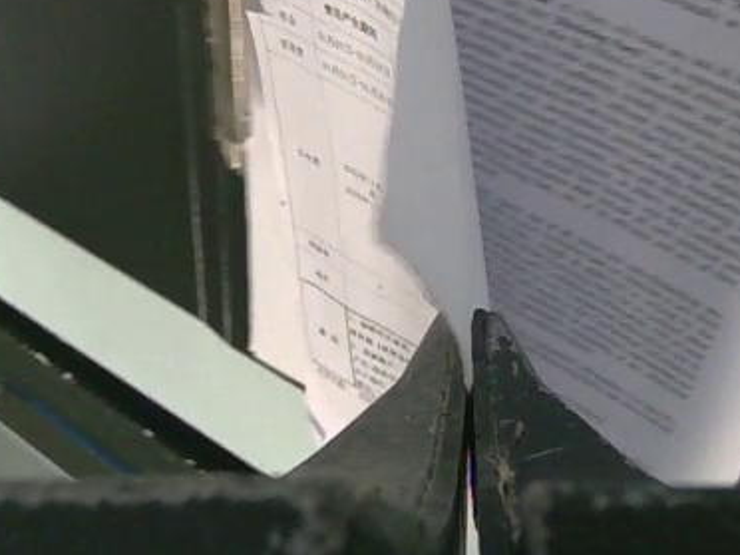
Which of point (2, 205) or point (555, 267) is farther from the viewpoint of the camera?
point (2, 205)

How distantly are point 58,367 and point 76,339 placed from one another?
4.8 cm

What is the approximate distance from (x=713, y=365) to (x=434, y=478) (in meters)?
0.19

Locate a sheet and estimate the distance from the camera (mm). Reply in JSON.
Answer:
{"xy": [661, 48], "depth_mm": 210}

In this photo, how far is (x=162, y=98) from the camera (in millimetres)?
362

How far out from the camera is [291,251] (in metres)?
0.35

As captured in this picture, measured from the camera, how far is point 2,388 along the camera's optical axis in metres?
0.66

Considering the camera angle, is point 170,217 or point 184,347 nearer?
point 170,217

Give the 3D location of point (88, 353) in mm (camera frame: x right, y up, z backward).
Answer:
(-167, -45, -542)

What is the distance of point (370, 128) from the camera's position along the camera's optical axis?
0.930ft

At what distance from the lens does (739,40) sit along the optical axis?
196 millimetres

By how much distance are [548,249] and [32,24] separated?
0.871 feet

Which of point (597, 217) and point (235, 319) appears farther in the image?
point (235, 319)

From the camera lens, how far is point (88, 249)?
18.54 inches

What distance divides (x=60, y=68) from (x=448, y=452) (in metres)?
0.36

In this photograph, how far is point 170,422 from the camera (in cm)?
52.1

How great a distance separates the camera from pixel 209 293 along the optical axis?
0.41 m

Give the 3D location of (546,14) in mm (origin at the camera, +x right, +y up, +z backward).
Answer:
(48, 72, -227)
